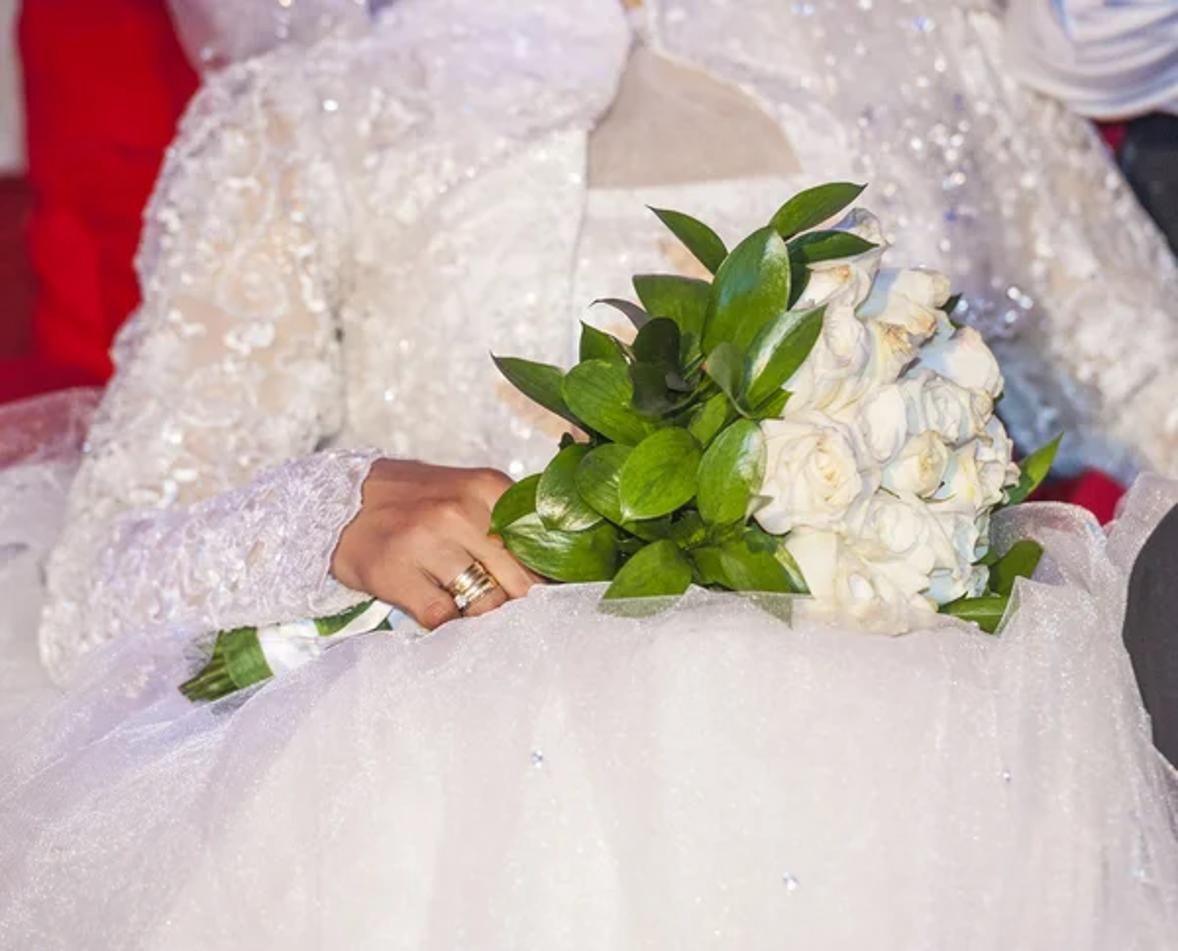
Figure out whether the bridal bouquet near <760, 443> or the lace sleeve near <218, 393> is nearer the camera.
bridal bouquet
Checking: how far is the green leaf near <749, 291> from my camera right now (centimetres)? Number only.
107
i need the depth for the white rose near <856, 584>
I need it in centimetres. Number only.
106
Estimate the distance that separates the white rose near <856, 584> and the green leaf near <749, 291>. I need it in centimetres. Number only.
14
